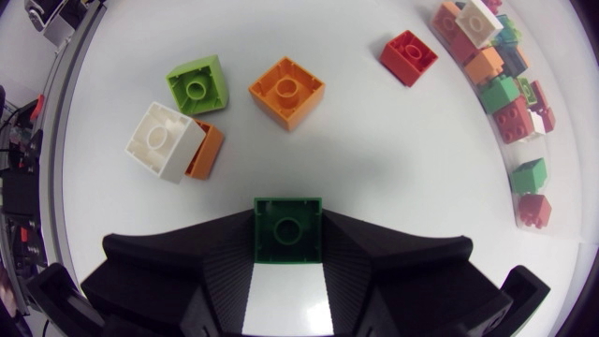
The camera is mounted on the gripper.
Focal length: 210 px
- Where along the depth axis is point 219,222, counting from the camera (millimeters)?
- 71 millimeters
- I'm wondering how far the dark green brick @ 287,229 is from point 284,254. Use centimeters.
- 1.3 centimeters
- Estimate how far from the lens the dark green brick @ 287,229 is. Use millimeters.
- 90 millimeters
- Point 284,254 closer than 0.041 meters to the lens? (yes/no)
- no
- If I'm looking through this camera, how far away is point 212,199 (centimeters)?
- 12.5 centimeters
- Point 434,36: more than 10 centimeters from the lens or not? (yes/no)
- yes
